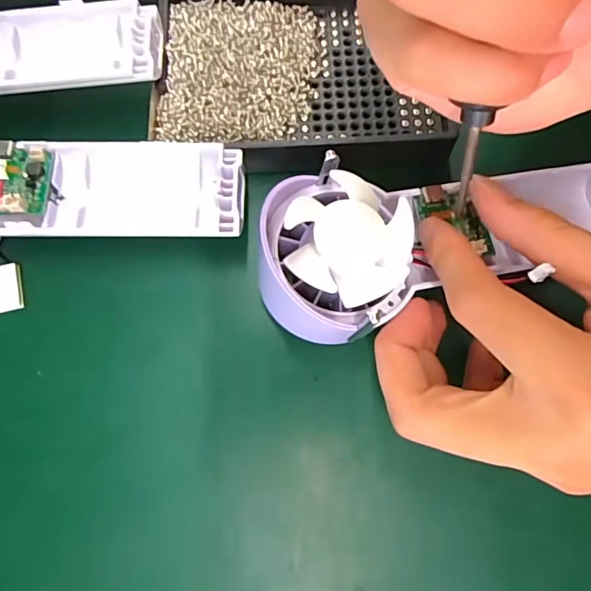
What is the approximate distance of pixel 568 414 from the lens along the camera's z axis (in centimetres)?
13.2

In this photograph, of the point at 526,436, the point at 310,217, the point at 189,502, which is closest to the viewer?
the point at 526,436

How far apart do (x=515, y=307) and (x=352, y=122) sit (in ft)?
0.399

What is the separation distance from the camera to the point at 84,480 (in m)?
0.579

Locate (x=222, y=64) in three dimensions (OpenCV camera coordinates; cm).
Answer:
(-3.4, -10.9, 22.0)

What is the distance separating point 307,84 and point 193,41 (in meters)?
0.058

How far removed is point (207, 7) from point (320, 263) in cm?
15.2

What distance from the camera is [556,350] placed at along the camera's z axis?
135 millimetres

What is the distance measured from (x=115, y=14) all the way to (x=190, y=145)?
74 mm

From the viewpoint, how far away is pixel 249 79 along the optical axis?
8.69 inches

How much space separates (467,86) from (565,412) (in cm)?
9.2

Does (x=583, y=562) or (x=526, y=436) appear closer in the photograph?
(x=526, y=436)

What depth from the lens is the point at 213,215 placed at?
0.654 ft

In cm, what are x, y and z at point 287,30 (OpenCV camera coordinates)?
(-0.4, -13.1, 23.0)

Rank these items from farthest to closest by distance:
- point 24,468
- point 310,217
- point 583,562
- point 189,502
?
1. point 189,502
2. point 24,468
3. point 583,562
4. point 310,217

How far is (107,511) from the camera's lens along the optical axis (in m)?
0.582

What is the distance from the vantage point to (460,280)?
0.158 meters

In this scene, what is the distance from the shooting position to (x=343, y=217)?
0.567 feet

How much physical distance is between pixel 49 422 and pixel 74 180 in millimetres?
446

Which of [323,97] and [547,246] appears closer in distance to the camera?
[547,246]

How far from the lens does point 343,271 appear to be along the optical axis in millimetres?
172

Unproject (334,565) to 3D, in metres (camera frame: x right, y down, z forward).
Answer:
(0.016, 0.108, 0.195)

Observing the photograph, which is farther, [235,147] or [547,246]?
[235,147]
